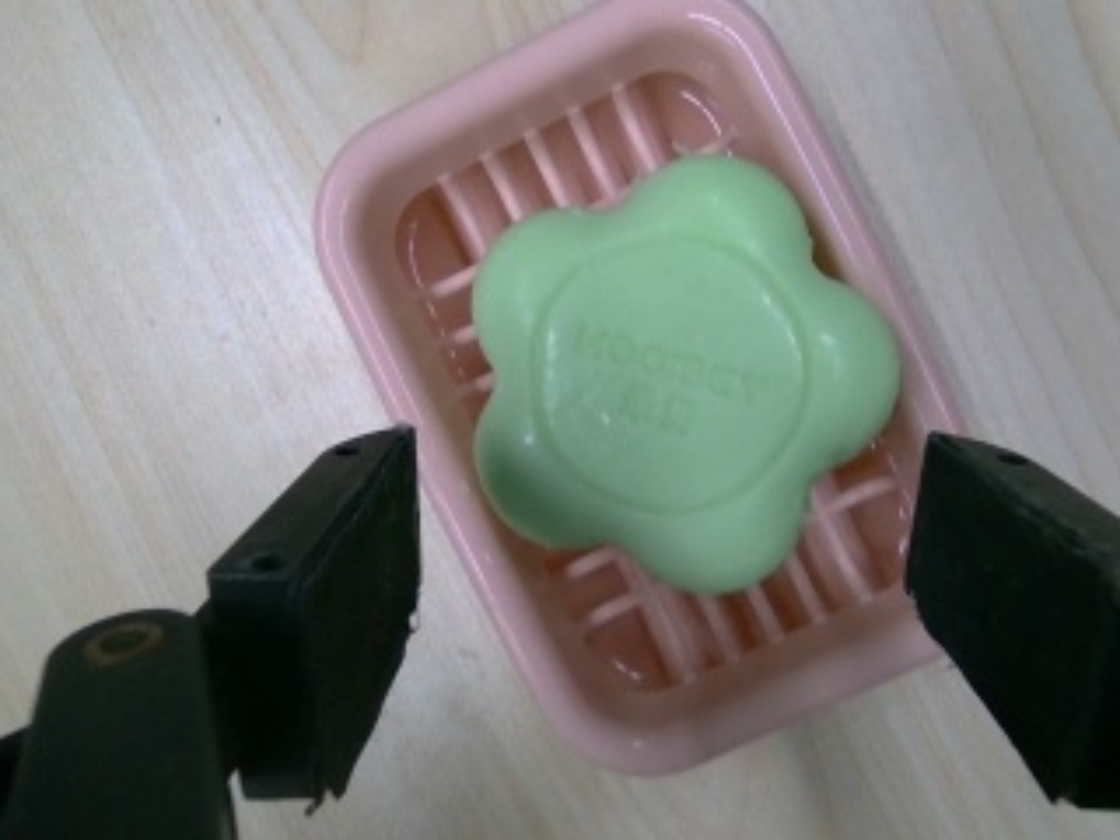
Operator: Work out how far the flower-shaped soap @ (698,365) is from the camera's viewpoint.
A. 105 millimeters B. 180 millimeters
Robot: A.
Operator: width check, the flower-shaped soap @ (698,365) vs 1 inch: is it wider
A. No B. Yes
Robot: B.
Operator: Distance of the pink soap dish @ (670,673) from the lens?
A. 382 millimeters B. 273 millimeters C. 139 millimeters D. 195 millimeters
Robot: C.
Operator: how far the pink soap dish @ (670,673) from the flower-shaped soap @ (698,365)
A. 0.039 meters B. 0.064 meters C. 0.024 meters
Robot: B.
